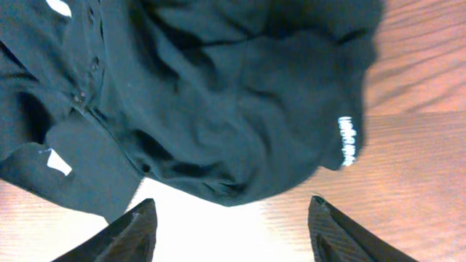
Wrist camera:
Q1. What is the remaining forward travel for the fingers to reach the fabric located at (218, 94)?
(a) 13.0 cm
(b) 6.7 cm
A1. a

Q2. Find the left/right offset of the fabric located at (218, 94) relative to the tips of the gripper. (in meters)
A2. 0.012 m left.

